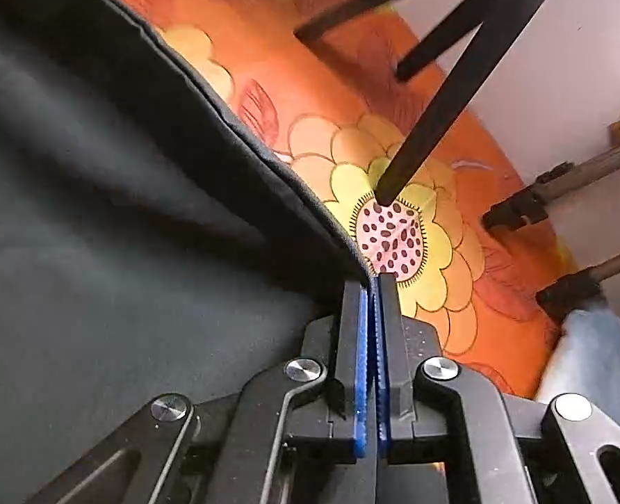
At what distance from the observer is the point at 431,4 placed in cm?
29.6

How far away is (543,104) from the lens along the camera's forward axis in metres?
0.297

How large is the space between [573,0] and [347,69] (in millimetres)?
182

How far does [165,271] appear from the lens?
0.454 feet

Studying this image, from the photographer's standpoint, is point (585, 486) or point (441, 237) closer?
point (585, 486)

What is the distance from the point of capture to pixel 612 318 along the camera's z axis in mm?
298

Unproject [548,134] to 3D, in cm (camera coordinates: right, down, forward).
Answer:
(19.9, -9.4, 31.0)

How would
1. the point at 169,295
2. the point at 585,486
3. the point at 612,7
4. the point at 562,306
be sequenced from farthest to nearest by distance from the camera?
the point at 562,306 → the point at 612,7 → the point at 169,295 → the point at 585,486

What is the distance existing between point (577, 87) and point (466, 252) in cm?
16.4

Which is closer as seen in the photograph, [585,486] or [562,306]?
[585,486]

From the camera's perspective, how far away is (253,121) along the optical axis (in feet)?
0.752

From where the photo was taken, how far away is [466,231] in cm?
29.1

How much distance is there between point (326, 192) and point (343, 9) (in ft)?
0.390

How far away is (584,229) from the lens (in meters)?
0.347

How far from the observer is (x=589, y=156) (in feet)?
0.952

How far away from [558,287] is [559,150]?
11.6 cm

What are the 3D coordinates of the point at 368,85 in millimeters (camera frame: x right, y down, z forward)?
(41, -119, 289)
